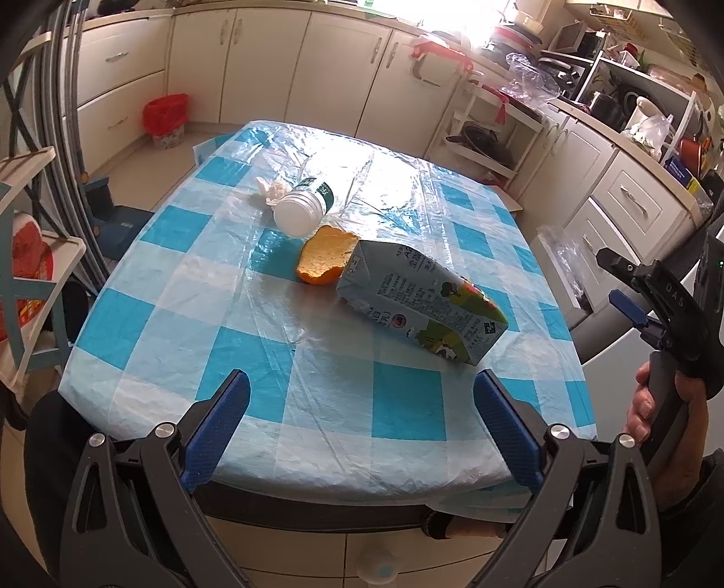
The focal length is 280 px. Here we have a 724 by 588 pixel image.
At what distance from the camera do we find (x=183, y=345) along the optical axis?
15.7 cm

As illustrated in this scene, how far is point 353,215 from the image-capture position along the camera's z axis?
30.3 centimetres

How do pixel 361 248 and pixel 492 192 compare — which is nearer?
pixel 361 248

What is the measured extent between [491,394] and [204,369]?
161 mm

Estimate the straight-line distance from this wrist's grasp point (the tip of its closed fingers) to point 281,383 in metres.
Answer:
0.065

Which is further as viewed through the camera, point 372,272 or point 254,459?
point 372,272

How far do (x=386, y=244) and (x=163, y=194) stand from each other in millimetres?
1062

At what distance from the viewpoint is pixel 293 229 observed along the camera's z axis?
0.767 feet

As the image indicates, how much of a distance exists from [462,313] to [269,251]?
6.59 inches

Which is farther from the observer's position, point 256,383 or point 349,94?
point 349,94

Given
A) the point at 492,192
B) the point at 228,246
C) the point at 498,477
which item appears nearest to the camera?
the point at 498,477

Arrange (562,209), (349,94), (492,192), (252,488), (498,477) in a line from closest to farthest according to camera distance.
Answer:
(252,488), (498,477), (492,192), (562,209), (349,94)

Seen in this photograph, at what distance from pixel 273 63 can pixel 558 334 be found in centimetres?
145.0

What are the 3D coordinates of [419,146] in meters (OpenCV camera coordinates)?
(0.301, -0.750, 1.252)

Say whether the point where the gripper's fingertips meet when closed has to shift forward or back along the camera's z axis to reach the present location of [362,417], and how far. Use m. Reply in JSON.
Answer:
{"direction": "forward", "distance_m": 0.036}

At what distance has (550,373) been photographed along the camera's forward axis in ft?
0.775

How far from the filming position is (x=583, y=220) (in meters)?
0.686

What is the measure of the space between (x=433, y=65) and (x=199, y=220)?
1158mm

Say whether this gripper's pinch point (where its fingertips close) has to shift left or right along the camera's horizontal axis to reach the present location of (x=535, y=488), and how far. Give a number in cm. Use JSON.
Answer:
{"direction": "right", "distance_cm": 4.9}

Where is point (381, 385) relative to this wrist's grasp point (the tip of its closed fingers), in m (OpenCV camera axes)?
(0.015, 0.028, 0.056)

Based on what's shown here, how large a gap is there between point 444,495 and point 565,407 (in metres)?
0.164

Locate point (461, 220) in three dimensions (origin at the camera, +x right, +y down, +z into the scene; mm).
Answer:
(148, -107, 376)

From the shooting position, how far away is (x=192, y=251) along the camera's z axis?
206 mm

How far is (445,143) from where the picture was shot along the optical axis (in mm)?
1020

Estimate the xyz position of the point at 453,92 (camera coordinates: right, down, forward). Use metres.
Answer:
(0.440, -0.947, 1.003)

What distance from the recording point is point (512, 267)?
33.9cm

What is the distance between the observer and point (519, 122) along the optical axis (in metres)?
1.013
